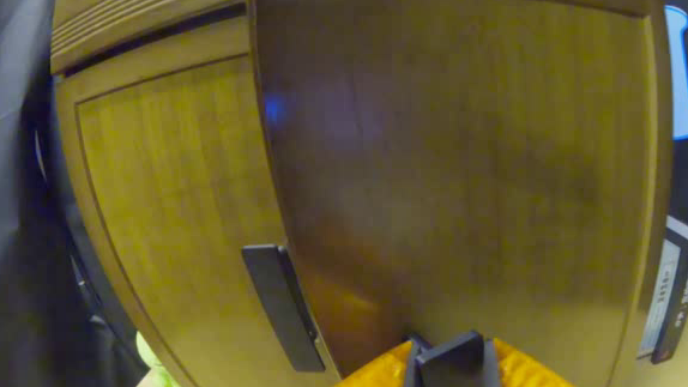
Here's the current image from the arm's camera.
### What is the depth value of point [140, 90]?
about 0.153 meters

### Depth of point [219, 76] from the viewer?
about 0.142 meters

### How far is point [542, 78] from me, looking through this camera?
about 0.123 meters

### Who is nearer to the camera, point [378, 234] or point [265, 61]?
point [265, 61]

